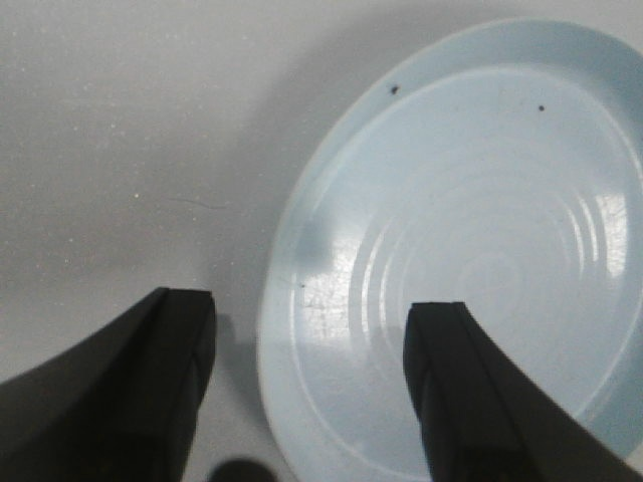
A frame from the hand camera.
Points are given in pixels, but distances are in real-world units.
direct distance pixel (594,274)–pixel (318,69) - 5.7 in
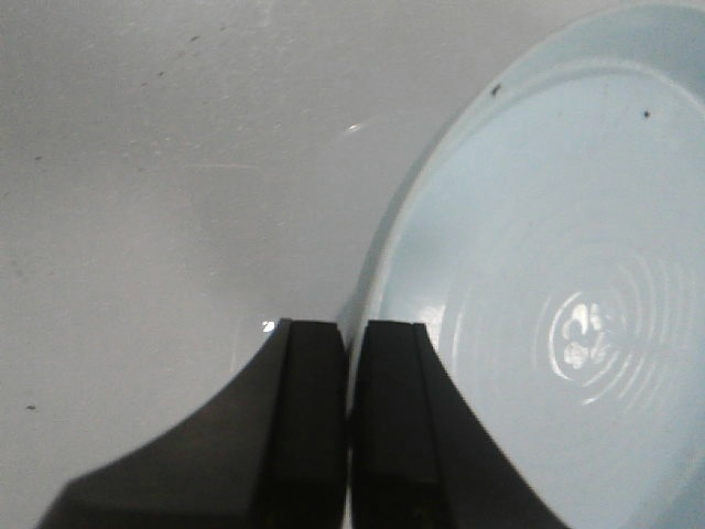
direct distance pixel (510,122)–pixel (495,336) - 2.3 in
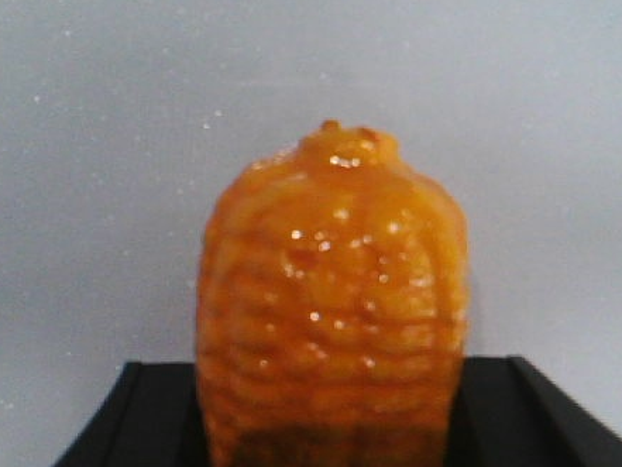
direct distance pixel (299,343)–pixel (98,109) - 2.8 in
